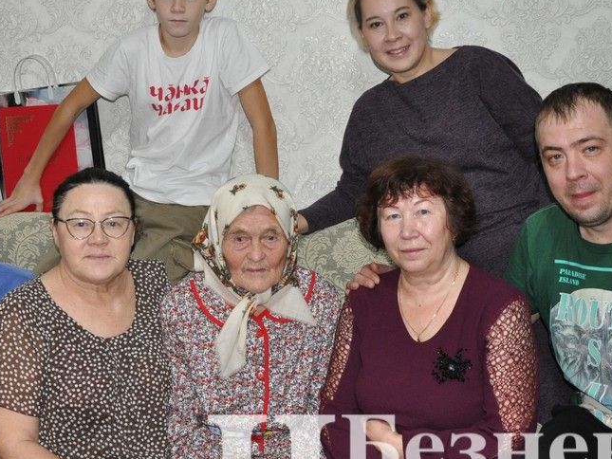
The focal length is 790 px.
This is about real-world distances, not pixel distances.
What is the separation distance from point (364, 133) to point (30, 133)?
4.80ft

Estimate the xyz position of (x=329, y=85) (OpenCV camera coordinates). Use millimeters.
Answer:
(90, -568, 3151)

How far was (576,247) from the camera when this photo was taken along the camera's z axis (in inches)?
77.2

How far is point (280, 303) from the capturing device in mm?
2042

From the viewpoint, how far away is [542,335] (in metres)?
2.27

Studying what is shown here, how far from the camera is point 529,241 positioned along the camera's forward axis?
2.09 m

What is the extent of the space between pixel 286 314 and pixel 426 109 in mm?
823

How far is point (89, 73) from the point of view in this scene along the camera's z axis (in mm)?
2958

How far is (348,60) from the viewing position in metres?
3.12

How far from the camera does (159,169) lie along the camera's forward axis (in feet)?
9.57

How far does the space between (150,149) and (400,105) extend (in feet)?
3.22

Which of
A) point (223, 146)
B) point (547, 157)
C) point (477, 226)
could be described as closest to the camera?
point (547, 157)

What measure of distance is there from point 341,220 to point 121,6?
4.42 ft

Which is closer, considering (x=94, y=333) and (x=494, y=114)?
(x=94, y=333)

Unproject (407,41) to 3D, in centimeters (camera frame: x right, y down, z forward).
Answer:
(30, -57, 243)

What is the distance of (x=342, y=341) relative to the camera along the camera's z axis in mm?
2041

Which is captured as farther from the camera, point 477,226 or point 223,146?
point 223,146

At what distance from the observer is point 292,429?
2.01 m

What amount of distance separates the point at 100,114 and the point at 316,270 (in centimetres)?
125

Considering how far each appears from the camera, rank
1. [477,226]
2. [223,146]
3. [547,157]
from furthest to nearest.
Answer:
[223,146], [477,226], [547,157]

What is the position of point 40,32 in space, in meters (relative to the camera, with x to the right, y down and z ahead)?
(-1.11, -0.83, 3.23)

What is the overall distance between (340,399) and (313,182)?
1385 mm
